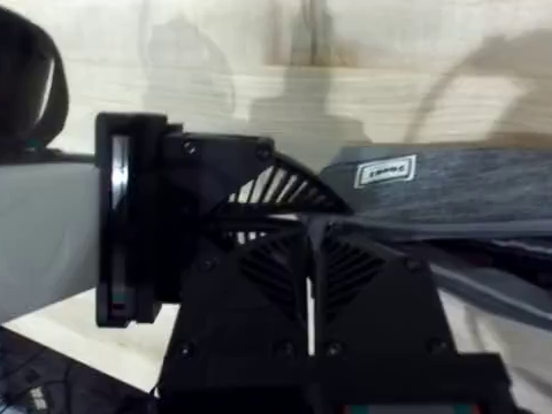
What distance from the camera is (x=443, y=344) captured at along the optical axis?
115mm

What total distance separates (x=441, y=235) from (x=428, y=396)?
14.2 cm

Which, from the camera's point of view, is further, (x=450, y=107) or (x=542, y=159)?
(x=450, y=107)

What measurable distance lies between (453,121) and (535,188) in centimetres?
7.5

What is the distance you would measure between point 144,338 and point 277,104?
30.1cm

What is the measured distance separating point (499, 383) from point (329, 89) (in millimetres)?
246

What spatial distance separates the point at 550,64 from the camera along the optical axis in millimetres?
235

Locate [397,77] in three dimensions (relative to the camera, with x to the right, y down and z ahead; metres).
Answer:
(0.083, -0.088, 0.280)

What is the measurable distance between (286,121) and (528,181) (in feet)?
0.58

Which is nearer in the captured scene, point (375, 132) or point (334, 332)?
point (334, 332)

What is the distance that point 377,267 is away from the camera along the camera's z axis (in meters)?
0.15

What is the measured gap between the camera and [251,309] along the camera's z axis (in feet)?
0.43

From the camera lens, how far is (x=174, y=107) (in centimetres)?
38.2

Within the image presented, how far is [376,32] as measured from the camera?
0.923 feet

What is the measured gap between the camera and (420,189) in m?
0.23

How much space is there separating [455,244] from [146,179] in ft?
0.54

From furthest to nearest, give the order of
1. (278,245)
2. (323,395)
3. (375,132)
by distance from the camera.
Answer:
(375,132) → (278,245) → (323,395)

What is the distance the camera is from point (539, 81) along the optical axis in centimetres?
24.0

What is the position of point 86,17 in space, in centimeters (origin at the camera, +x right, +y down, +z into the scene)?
(-17.9, -18.0, 41.1)

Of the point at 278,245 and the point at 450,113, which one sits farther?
the point at 450,113

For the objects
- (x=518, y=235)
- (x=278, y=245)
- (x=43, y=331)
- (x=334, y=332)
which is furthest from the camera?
(x=43, y=331)

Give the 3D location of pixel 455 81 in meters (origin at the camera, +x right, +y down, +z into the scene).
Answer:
(0.116, -0.081, 0.262)

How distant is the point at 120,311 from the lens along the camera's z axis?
191mm
